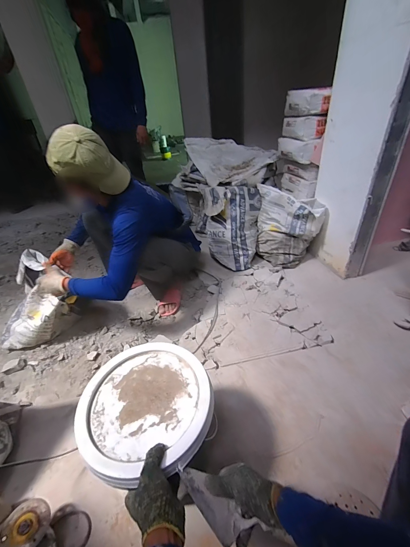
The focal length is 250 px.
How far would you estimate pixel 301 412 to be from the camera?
0.841 metres

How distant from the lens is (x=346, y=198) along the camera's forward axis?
1.234 metres

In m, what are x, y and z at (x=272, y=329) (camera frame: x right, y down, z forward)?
(0.309, 0.255, 1.147)

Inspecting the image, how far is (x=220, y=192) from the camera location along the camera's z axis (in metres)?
1.416

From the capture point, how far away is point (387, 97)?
92.3 centimetres

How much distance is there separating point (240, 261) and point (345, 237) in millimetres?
576

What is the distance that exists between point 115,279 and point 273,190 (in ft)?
3.259

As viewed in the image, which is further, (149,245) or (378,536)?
(149,245)

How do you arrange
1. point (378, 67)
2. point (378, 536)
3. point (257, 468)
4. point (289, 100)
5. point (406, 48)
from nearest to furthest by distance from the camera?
point (378, 536) < point (257, 468) < point (406, 48) < point (378, 67) < point (289, 100)

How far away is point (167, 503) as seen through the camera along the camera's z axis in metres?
0.406

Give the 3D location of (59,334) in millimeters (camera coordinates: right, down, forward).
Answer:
(-752, 314, 1291)

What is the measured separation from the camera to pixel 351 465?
0.703m

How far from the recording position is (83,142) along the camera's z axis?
0.800 m

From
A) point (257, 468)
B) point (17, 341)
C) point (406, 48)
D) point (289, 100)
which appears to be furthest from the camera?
point (289, 100)

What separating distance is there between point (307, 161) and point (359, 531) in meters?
1.418

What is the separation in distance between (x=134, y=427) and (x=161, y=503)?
170 millimetres

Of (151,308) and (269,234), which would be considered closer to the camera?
(151,308)

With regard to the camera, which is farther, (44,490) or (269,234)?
(269,234)

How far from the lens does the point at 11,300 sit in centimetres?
157.5

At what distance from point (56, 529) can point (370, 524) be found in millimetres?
764

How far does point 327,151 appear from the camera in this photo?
1.265 metres

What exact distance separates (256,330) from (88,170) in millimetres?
927

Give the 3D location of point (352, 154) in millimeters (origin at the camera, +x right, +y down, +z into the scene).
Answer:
(669, -540, 1131)
